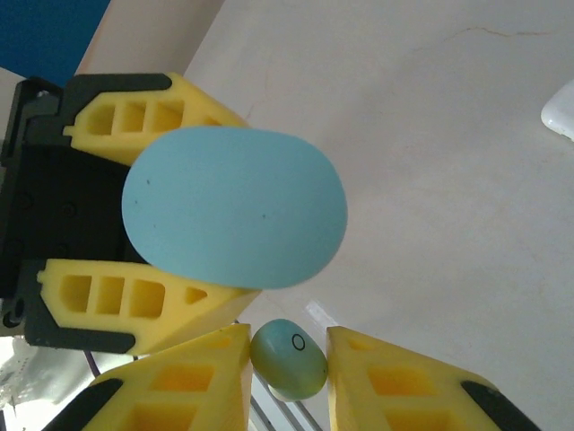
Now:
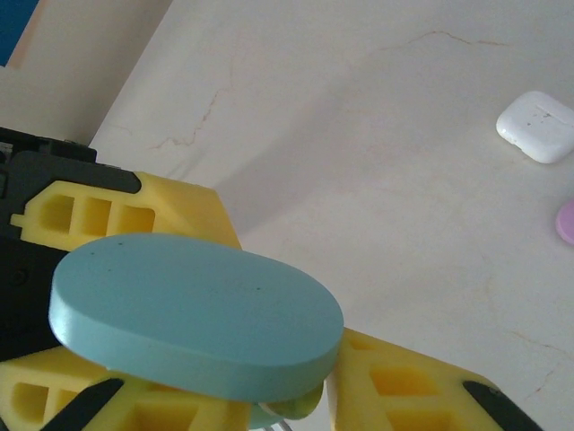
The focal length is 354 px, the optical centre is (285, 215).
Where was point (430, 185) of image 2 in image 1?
[470, 182]
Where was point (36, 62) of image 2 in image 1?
hidden
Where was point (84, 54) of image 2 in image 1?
hidden
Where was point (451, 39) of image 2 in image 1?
[487, 34]
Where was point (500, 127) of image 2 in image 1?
[546, 118]
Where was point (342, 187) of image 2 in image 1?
[378, 189]
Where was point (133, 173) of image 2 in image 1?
moved
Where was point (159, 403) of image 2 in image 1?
on the gripper
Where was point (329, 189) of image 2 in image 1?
[365, 192]
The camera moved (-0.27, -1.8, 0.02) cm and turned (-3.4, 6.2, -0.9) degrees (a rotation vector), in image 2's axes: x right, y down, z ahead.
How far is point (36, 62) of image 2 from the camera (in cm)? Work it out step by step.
Same point in image 1: hidden, so can't triangulate
Depth ≈ 53.2 cm
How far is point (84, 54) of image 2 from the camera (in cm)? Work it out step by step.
Same point in image 1: hidden, so can't triangulate
Depth ≈ 56.9 cm
